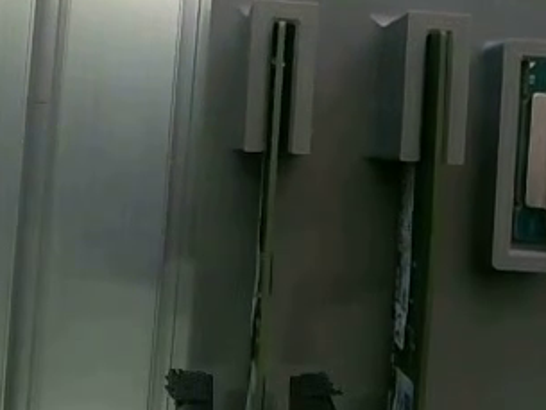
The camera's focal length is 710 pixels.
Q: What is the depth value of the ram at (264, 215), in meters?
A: 0.168m
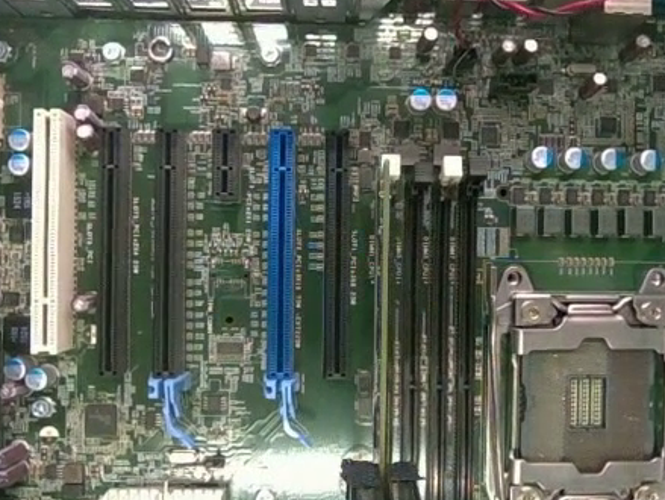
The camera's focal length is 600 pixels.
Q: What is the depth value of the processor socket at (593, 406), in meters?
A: 0.225m
